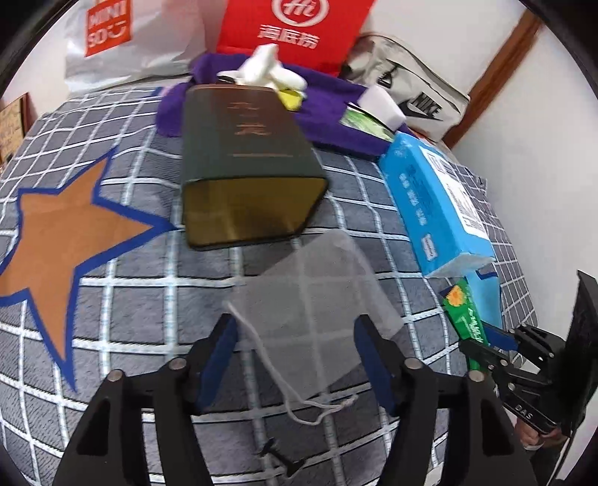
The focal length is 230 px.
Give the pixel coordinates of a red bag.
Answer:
[295,29]

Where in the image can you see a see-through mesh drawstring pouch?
[318, 299]

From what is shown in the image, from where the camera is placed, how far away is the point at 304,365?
0.126m

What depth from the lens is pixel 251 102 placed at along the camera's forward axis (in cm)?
13.1

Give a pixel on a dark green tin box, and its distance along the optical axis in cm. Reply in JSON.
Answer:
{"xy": [243, 157], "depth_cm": 10.1}

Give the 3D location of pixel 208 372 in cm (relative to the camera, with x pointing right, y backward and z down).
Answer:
(-3.1, -7.2, 4.1)

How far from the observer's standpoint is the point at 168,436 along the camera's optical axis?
0.132ft

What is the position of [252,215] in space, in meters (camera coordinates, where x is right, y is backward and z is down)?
(-0.024, -0.127, -0.025)

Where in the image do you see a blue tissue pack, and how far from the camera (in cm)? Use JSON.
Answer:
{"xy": [433, 202], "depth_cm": 18.0}

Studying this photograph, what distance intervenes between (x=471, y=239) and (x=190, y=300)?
0.224 m

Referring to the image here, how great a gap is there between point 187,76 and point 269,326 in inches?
15.15

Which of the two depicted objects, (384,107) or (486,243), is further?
(384,107)

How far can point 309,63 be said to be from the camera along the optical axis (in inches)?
11.61

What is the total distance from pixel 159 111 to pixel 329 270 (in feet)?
0.685

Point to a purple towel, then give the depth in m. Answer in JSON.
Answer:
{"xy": [329, 111], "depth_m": 0.289}

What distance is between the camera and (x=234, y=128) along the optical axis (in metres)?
0.111

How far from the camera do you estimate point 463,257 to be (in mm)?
158

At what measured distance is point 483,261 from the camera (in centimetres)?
17.7

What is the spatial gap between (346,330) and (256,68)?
0.253m

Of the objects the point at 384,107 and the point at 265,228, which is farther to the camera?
the point at 384,107

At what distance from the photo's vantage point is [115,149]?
0.484 ft
